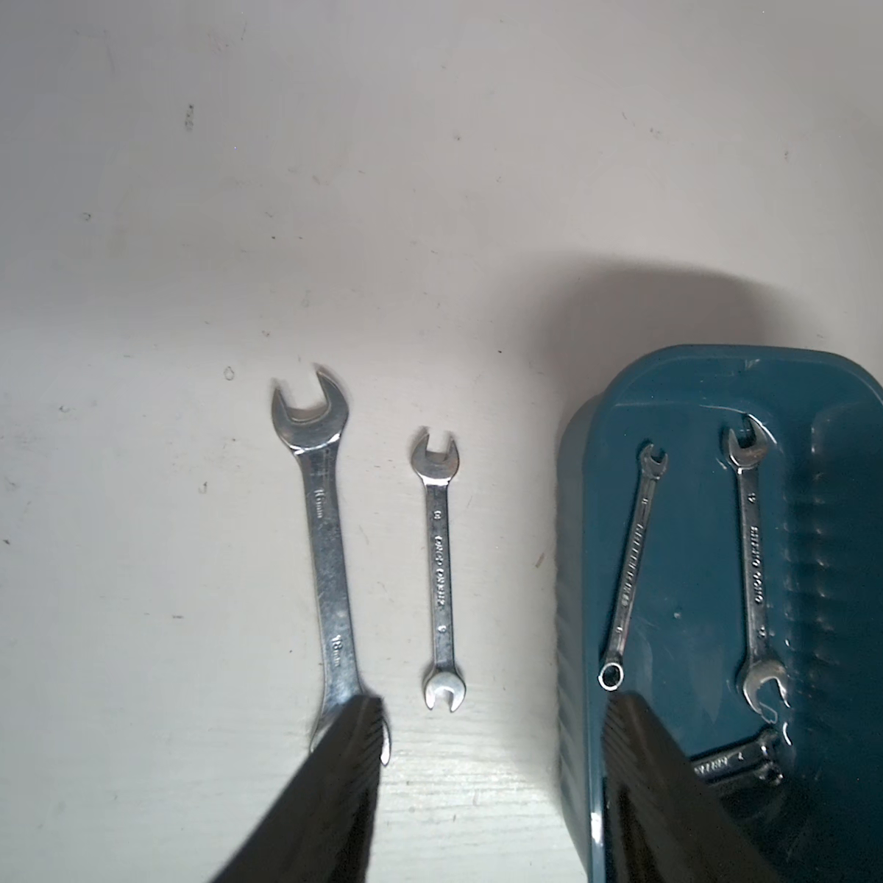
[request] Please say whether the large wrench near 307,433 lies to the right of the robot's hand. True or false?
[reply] false
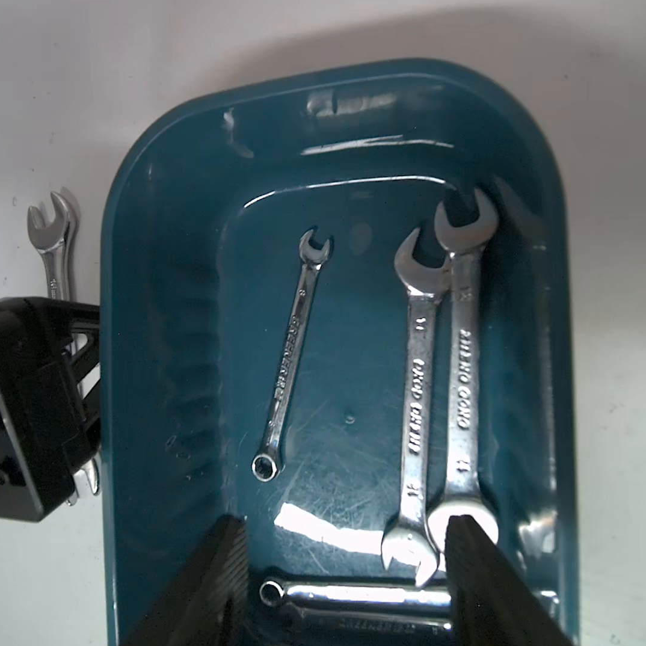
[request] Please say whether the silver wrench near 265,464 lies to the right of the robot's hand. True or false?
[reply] false
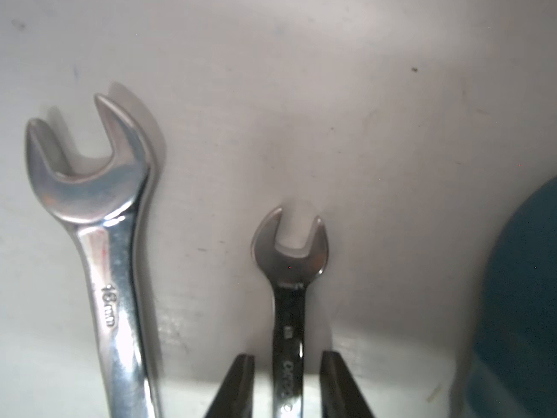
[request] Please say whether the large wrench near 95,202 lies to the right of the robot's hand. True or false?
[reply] false
